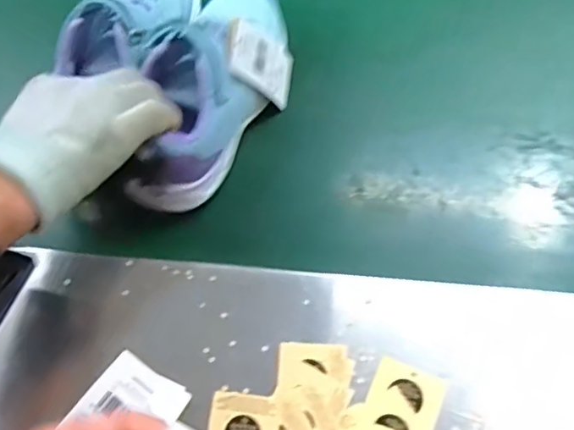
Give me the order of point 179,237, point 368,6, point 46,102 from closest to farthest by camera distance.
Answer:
point 46,102 → point 179,237 → point 368,6

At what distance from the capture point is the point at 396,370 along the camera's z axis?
1.215 feet

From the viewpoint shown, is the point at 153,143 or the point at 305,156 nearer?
the point at 153,143

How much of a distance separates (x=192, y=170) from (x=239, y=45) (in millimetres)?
103

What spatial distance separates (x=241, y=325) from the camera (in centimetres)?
38.8

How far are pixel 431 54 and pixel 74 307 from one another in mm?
394

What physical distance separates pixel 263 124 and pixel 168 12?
0.397ft

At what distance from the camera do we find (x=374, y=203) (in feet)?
1.499

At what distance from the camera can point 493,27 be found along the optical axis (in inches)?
22.71

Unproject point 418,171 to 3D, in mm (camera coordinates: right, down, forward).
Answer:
(107, -35, 465)

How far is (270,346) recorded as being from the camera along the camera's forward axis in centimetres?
38.2

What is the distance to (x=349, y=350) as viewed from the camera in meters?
0.377

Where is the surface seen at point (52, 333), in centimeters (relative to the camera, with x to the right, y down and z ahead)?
(-17.1, 8.7, 41.9)

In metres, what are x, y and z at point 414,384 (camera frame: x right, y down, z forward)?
(0.081, 0.108, 0.367)

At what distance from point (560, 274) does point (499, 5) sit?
305 mm

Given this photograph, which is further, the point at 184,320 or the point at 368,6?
the point at 368,6

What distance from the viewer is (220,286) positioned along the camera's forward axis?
400mm

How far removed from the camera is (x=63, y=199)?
35.0 centimetres

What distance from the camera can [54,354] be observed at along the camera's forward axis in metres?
0.422

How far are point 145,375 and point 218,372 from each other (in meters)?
0.046

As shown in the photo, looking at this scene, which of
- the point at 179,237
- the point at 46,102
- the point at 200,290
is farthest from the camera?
the point at 179,237

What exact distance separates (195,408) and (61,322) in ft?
0.424
